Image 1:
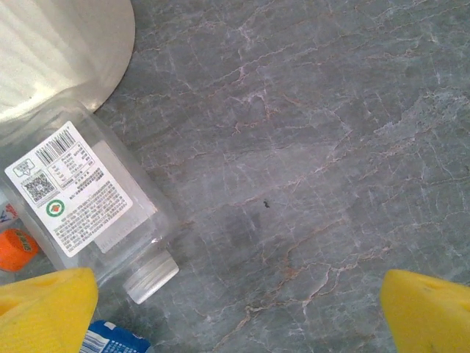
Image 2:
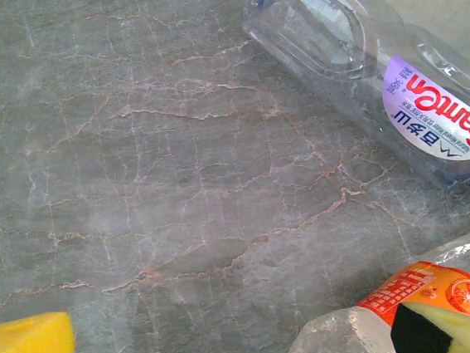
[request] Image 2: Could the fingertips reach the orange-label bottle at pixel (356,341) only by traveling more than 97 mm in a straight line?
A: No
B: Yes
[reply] A
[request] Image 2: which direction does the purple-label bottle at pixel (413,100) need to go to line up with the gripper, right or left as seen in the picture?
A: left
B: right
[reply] A
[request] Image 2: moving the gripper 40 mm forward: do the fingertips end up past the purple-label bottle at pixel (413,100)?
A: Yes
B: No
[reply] B
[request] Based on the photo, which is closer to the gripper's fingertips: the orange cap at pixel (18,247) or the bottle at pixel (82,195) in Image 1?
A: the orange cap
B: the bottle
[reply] B
